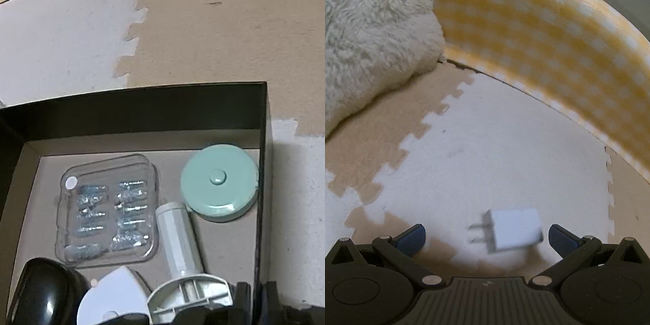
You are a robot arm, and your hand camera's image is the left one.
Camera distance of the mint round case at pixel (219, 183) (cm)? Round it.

22 cm

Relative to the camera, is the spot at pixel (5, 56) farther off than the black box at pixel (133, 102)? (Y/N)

Y

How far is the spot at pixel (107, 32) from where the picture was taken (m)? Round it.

0.37 m

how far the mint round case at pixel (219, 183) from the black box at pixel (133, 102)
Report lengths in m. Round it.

0.07 m

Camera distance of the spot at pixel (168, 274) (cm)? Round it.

22 cm

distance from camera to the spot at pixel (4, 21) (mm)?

472 mm

